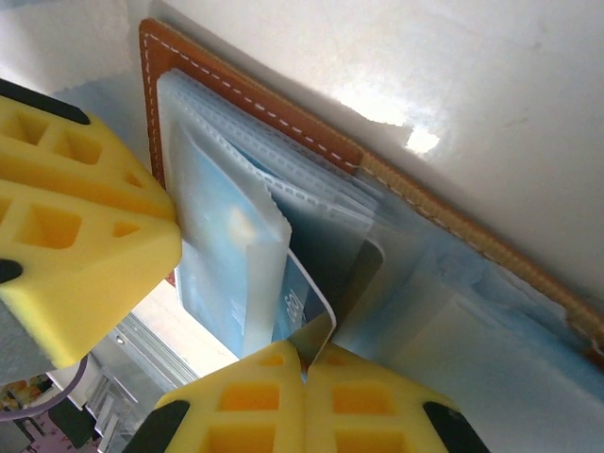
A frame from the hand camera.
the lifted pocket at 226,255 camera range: 4 inches.
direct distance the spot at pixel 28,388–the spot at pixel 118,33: 147 inches.
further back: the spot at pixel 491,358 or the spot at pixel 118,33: The spot at pixel 118,33.
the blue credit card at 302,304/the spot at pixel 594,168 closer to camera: The spot at pixel 594,168.
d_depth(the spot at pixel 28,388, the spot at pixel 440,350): 111 inches.
